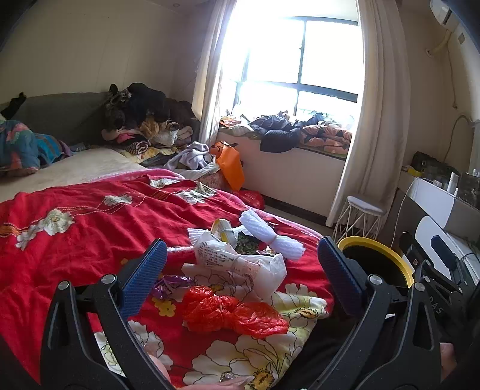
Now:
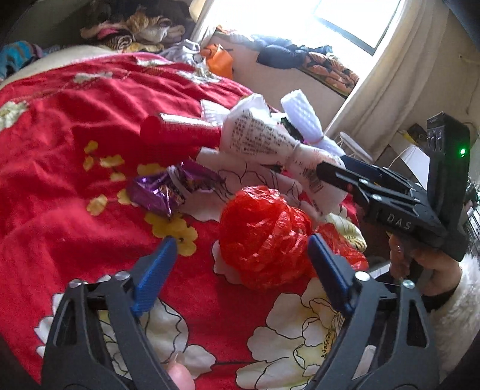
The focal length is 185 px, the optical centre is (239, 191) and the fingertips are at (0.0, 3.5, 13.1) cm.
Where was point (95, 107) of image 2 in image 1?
[123, 234]
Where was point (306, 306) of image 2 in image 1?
[239, 351]
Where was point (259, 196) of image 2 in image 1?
[194, 291]
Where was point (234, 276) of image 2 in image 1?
[188, 327]
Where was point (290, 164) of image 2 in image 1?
[234, 270]
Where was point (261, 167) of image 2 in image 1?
[221, 271]
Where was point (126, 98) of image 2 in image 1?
[142, 228]
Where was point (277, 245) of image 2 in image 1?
[199, 312]
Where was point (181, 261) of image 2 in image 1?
[166, 318]
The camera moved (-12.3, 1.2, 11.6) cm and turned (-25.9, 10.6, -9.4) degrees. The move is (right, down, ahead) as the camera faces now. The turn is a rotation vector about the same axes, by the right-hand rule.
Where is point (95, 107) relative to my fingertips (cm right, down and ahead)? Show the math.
Match in image 1: (123, 234)
Lens distortion: too large to triangulate
Estimated depth ~ 15.6 cm
Right of the camera ~ -17.5 cm
Down from the camera ~ -10.1 cm
Offset = (right, down, depth) - fingertips = (-17.5, -10.1, 15.6) - (0.0, 3.5, 13.1) = (-17.5, -13.6, 2.5) cm
Is that point where the fingertips would close? no
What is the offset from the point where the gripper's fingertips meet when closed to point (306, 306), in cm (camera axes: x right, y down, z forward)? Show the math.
Match in image 1: (239, 351)
Lens distortion: too large to triangulate
Estimated depth ~ 12.3 cm
Right of the camera ~ 5.5 cm
Down from the camera ~ 9.5 cm
Offset = (right, down, depth) - fingertips = (5.5, 9.5, 12.3) - (0.0, 3.5, 13.1) = (5.5, 6.0, -0.8) cm
Is that point where the fingertips would close? no
